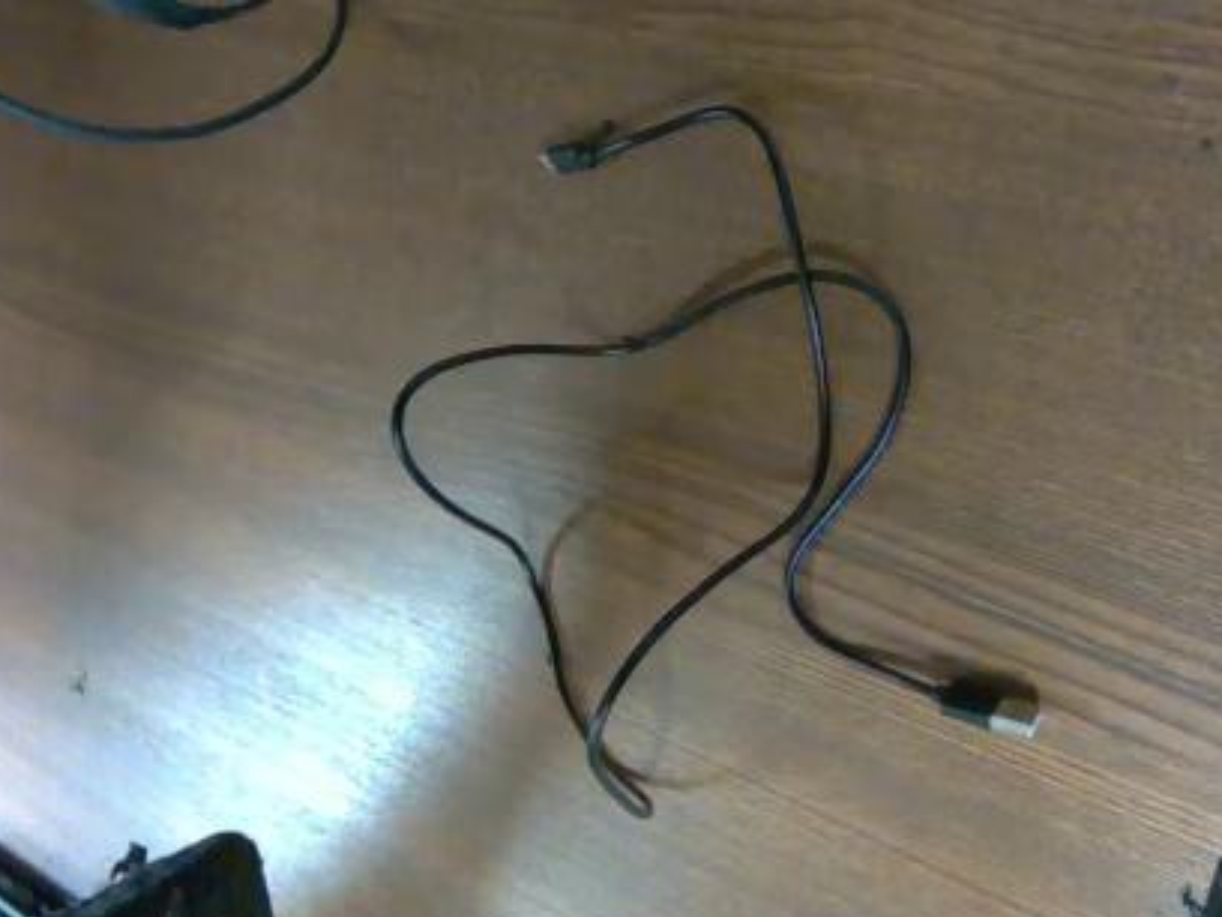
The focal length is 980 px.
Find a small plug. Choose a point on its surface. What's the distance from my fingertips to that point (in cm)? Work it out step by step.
Where the fingertips would meet: pixel (741, 895), depth ≈ 9.5 cm
Small plug: pixel (986, 702), depth ≈ 30.1 cm
Forward = object depth - fingertip depth = 30.1 - 9.5 = 20.6 cm
Right of the fingertips ≈ 7.6 cm
Down from the fingertips ≈ 1.6 cm
Total distance = √(forward² + right² + down²) = √(20.6² + 7.6² + 1.6²) = 22.0 cm
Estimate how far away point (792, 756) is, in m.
0.338
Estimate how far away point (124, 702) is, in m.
0.503
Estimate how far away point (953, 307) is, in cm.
29.5
